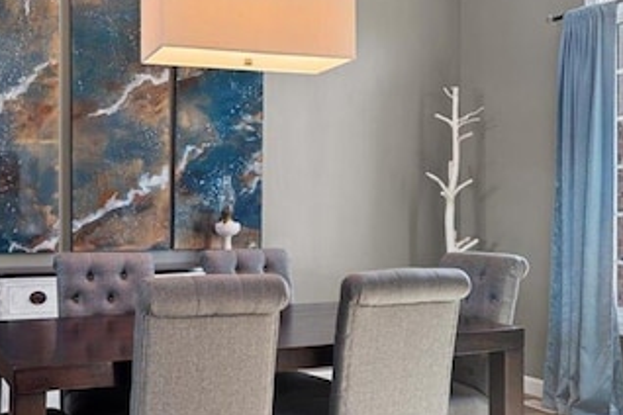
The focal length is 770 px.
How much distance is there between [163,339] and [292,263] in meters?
3.00

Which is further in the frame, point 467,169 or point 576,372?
point 467,169

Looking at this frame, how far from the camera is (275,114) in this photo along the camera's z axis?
498 centimetres

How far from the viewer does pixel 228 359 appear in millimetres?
2143

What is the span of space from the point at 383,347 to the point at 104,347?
0.88 metres

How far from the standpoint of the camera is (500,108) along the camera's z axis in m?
5.37

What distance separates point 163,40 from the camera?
9.26 ft

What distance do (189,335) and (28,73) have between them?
2639 mm

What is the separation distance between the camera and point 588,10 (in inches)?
182

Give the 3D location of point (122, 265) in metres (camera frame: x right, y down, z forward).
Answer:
(-0.84, 0.26, 3.37)

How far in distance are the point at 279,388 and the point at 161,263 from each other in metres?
1.60

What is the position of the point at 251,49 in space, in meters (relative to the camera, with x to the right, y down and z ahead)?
(-0.23, -0.59, 2.91)

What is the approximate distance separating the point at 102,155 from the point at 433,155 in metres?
2.41

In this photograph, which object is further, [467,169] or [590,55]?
[467,169]

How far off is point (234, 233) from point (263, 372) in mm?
2481

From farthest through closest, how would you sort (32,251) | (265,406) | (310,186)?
1. (310,186)
2. (32,251)
3. (265,406)

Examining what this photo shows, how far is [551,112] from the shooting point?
16.4ft

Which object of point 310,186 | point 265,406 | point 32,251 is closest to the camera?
point 265,406

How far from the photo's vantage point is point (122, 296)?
11.0ft

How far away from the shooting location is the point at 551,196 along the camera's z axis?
4.98 m

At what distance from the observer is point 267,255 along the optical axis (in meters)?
3.73

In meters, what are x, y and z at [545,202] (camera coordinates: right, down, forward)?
(1.44, -0.03, 5.02)

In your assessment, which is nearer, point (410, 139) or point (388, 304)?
point (388, 304)
